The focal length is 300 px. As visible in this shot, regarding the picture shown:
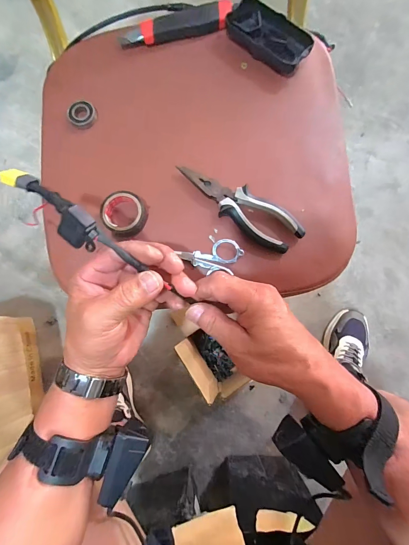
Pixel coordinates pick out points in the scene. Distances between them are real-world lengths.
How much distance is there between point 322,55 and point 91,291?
1.327ft

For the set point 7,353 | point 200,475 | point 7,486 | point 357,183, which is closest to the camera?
point 7,486

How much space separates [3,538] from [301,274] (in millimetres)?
351

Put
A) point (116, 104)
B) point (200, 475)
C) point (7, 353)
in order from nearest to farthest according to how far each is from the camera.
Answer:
point (116, 104), point (7, 353), point (200, 475)

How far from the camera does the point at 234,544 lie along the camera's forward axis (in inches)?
18.27

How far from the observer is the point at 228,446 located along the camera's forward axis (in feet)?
2.423

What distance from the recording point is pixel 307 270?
343 millimetres

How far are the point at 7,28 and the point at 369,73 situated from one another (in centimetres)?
108.3

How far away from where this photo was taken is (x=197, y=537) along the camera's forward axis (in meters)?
0.477

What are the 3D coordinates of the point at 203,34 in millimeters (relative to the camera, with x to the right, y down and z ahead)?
(-1, -312, 389)

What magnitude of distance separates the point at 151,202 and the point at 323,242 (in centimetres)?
20.7

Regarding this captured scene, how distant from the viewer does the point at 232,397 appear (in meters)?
0.751

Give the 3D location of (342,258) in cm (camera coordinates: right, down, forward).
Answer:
(16.0, -1.6, 34.5)

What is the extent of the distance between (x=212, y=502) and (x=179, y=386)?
284mm

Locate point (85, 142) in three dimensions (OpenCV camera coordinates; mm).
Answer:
(-150, -164, 375)

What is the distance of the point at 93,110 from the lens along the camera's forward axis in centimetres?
37.4

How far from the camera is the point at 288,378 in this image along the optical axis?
249mm

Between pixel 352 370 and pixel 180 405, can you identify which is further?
pixel 180 405

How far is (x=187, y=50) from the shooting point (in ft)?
1.287

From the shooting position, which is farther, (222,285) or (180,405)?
(180,405)

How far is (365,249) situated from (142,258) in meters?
0.713

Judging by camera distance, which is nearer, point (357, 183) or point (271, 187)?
point (271, 187)

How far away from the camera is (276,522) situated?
465 mm
